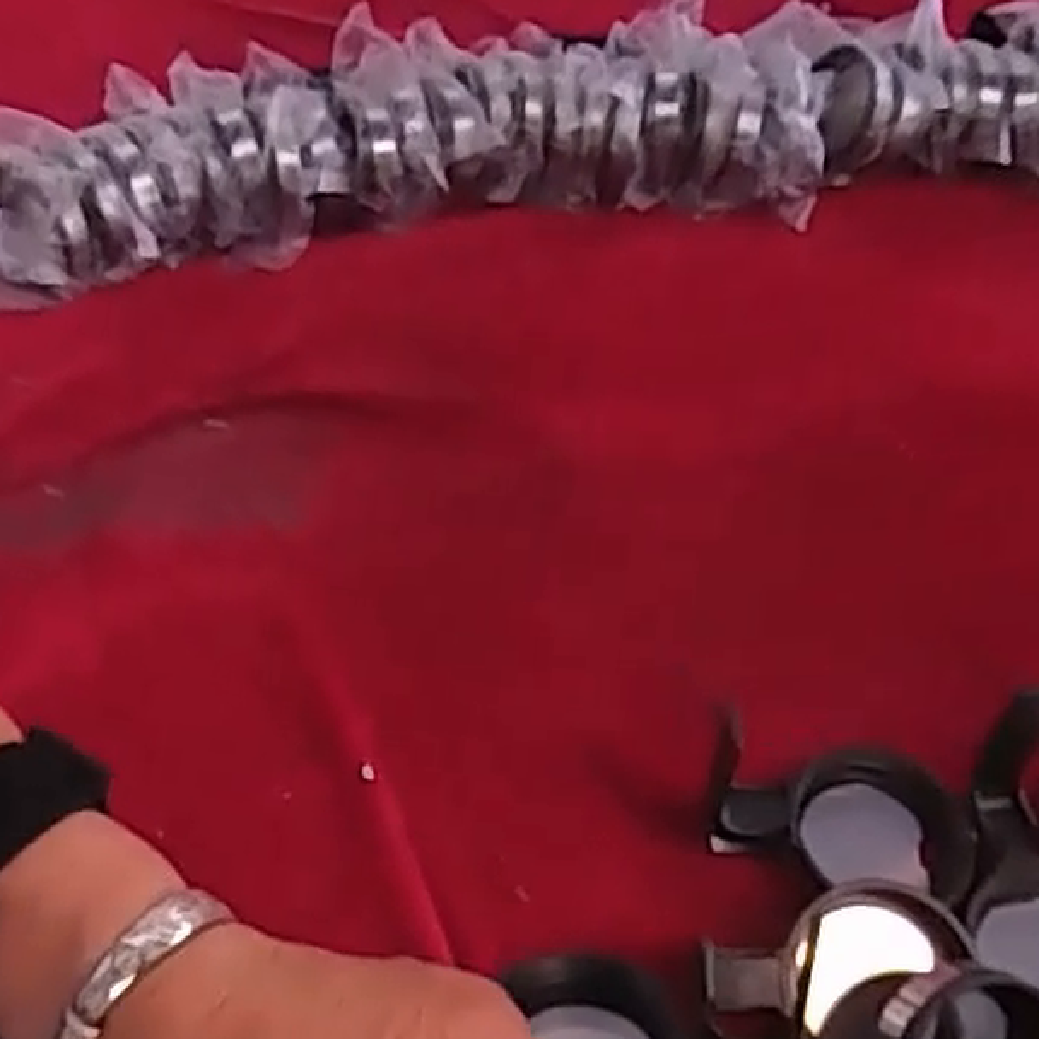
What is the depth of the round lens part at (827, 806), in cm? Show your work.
Edges: (710, 777), (975, 851)
True size: about 11.1 cm
Size in the image = sqrt((975 - 710)^2 + (851 - 777)^2) = 275 px
Focal length: about 1330 px
Distance = focal length * true size / size in the image = 1330 * 11.1 / 275 = 53.7 cm
